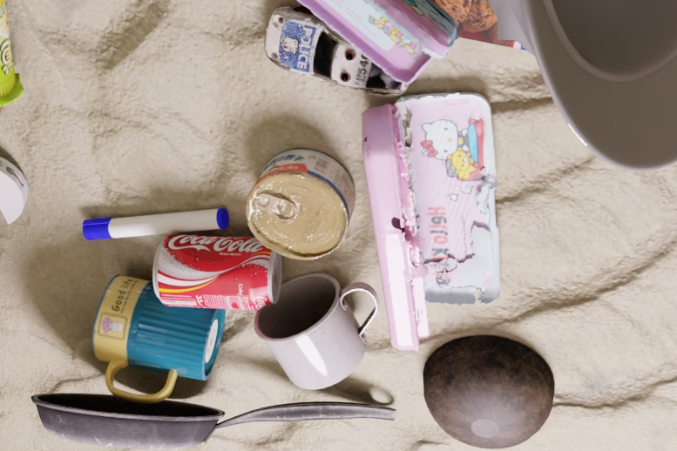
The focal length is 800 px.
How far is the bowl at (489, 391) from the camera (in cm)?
73.3
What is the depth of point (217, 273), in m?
0.676
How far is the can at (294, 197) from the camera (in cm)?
66.3
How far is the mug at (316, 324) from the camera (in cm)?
70.8
